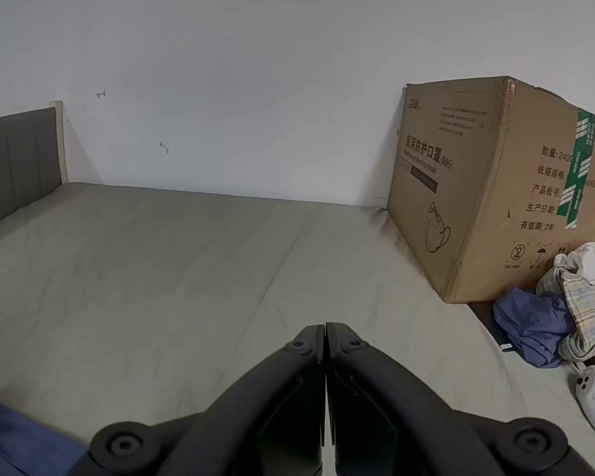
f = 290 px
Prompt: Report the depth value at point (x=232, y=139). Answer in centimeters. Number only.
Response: 104

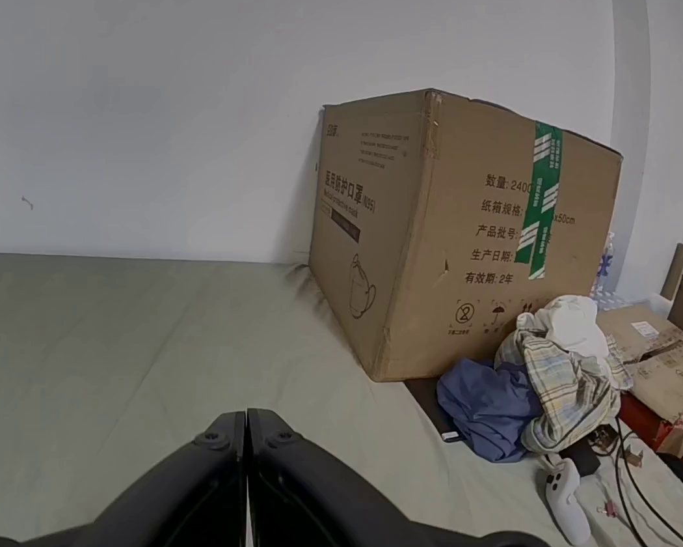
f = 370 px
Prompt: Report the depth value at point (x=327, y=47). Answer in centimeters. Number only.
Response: 97

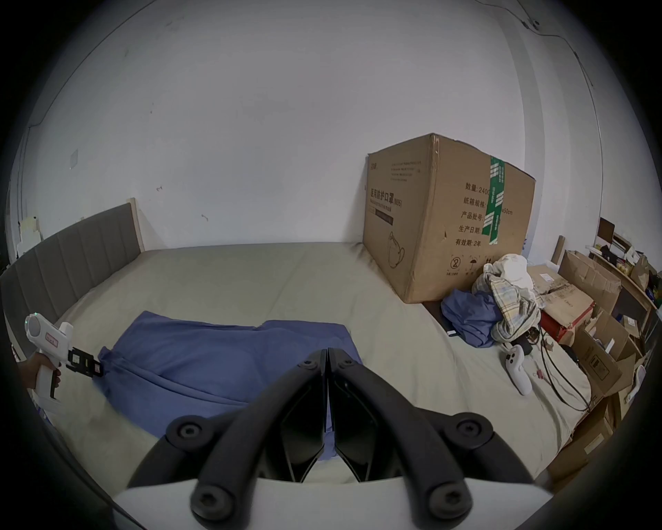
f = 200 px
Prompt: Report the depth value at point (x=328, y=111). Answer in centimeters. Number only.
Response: 81

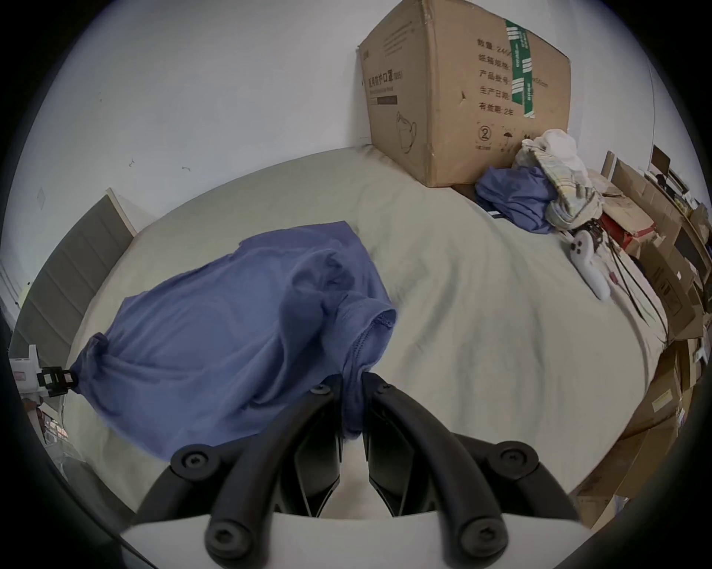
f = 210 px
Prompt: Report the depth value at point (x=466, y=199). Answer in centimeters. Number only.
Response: 40

